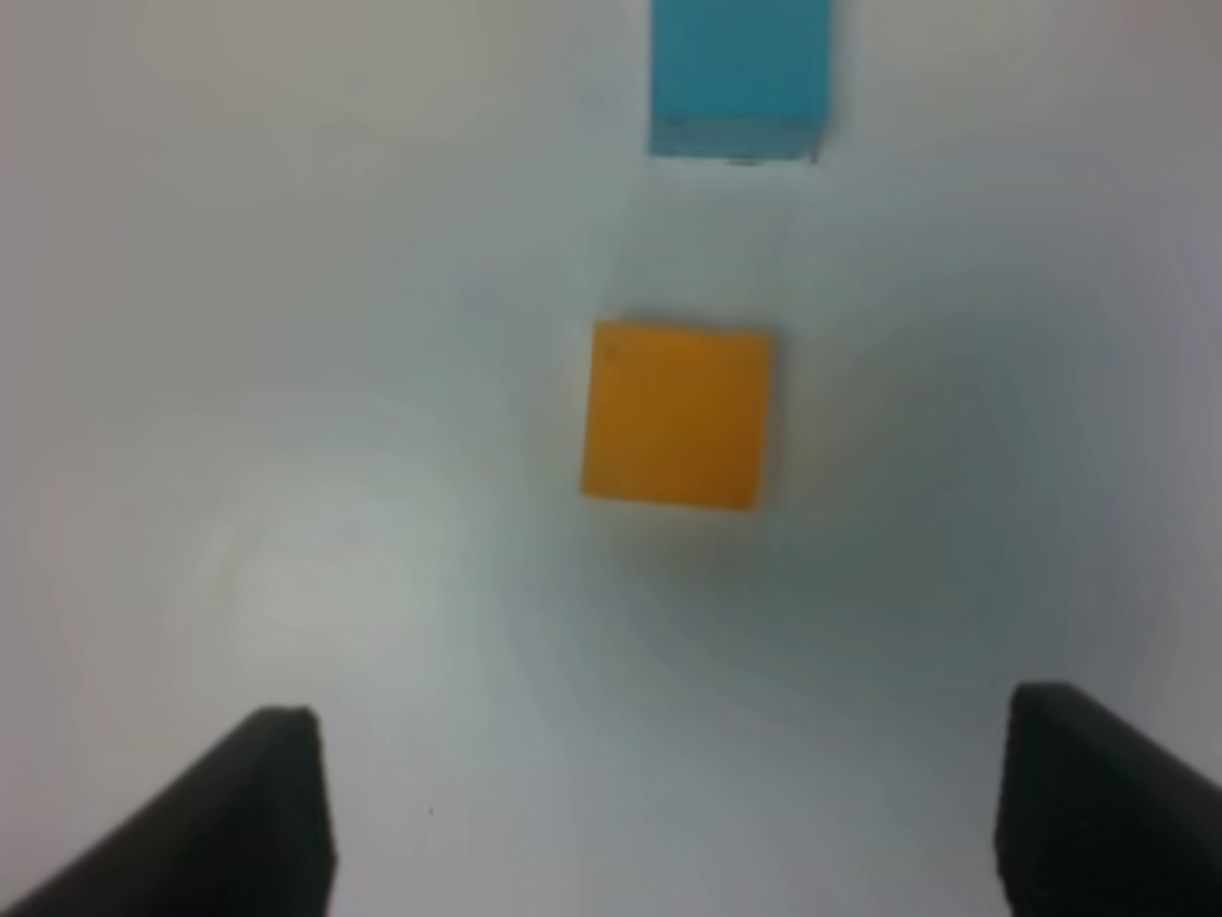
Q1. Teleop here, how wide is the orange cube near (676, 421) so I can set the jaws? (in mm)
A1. Roughly 40 mm.

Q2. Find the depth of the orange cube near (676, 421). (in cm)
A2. Roughly 25.9 cm.

